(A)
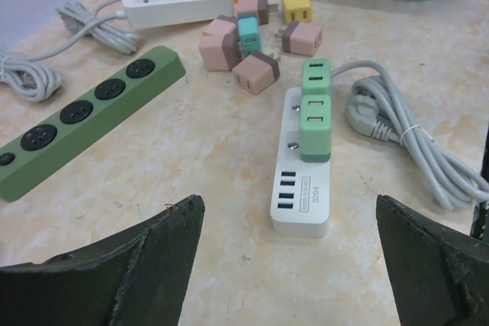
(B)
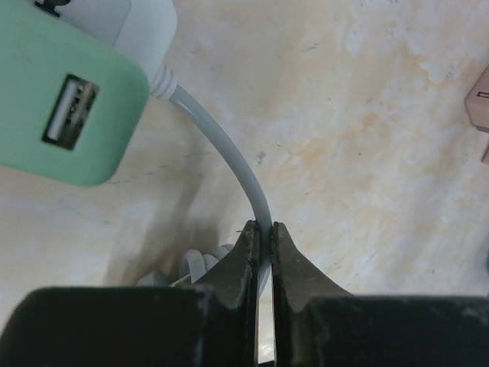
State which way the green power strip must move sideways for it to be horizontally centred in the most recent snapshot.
right
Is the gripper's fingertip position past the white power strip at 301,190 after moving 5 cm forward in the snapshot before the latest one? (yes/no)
No
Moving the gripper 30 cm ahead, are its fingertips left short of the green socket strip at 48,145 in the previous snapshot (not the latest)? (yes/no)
No
